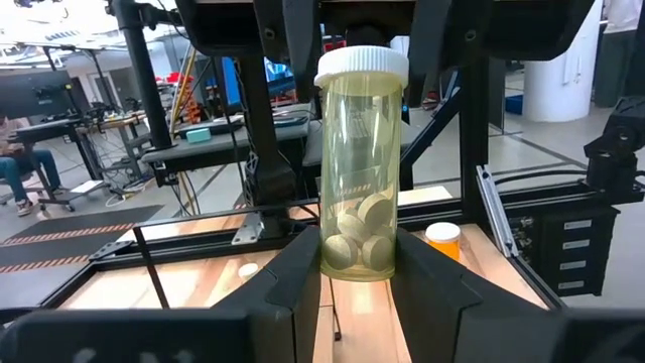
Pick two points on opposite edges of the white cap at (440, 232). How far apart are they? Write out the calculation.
Physical span ≈ 4.6 cm
Edges: (425, 232), (460, 232)
Span in pixels = 460 - 425 = 35 px
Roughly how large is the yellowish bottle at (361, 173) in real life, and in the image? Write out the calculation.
Physical span ≈ 6.6 cm
Edges: (361, 46), (361, 280)
Span in pixels = 280 - 46 = 234 px
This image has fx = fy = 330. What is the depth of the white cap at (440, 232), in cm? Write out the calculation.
Distance from the camera = focal length · physical span / span in pixels = 330 · 4.6 / 35 = 43.4 cm
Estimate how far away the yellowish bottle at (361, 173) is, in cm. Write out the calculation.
Distance from the camera = focal length · physical span / span in pixels = 330 · 6.6 / 234 = 9.3 cm
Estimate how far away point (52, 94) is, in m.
3.515
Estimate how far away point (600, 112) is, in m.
3.823
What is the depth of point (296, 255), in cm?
8.3
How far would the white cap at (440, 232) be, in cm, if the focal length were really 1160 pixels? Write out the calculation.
Distance from the camera = focal length · physical span / span in pixels = 1160 · 4.6 / 35 = 152.5 cm
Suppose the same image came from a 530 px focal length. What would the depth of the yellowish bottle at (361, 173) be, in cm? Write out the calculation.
Distance from the camera = focal length · physical span / span in pixels = 530 · 6.6 / 234 = 14.9 cm
